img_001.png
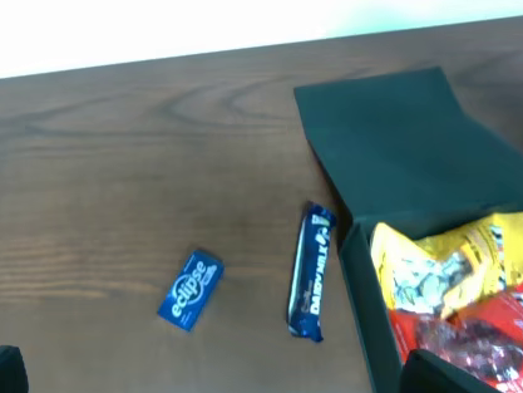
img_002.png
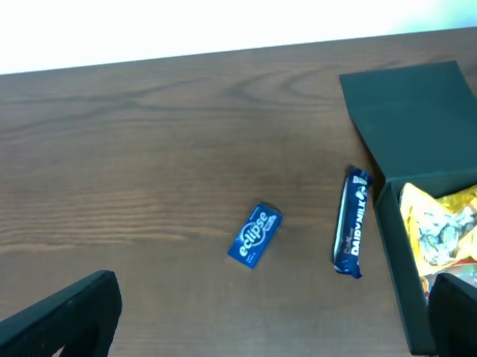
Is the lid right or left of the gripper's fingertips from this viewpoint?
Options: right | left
right

